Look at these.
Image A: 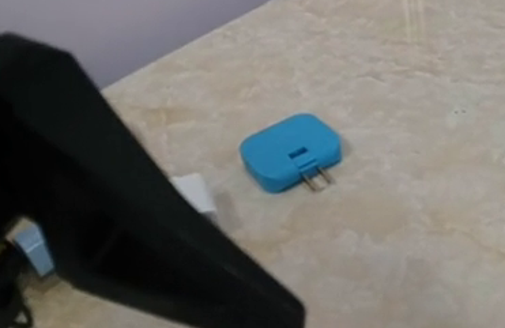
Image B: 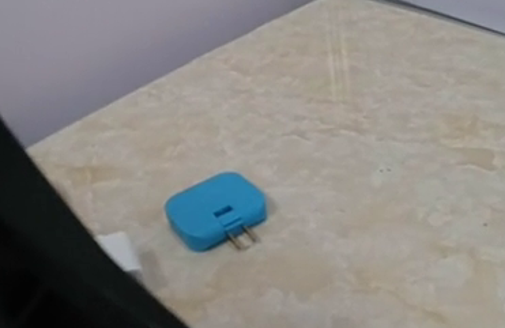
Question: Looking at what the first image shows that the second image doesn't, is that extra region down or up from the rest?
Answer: Down.

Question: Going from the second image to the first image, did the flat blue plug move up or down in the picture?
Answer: Up.

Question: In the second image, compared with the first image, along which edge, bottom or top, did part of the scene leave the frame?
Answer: Bottom.

